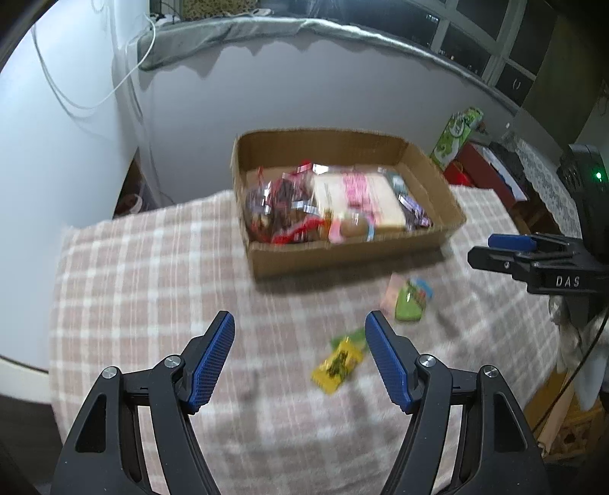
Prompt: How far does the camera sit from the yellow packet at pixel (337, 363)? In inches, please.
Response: 7.5 in

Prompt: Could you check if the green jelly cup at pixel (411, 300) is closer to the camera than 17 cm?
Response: No

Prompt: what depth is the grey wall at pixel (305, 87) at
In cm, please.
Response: 53.1 cm

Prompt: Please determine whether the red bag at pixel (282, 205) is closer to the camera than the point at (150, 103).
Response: Yes

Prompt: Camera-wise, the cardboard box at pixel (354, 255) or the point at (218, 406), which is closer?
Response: The point at (218, 406)

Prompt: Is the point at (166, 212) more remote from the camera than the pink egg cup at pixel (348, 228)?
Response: Yes

